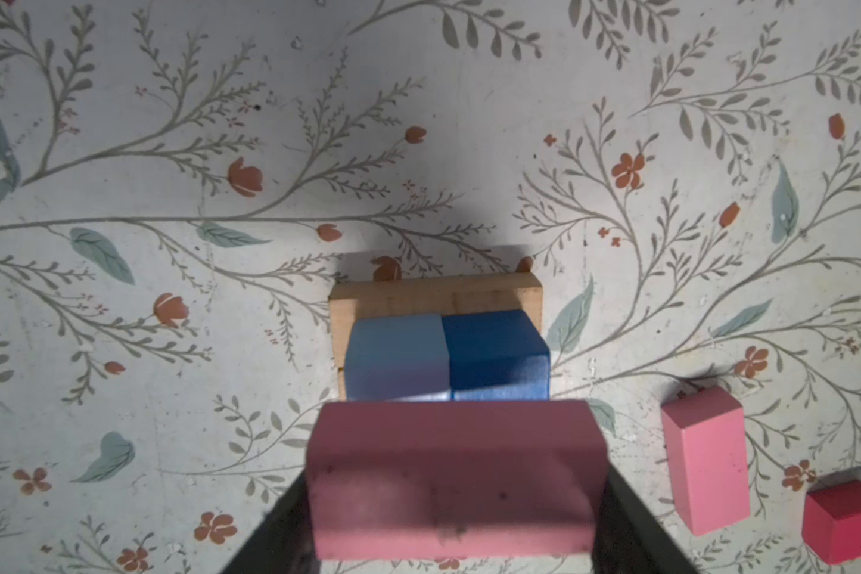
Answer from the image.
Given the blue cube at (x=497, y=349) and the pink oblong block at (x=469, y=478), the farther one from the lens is the blue cube.
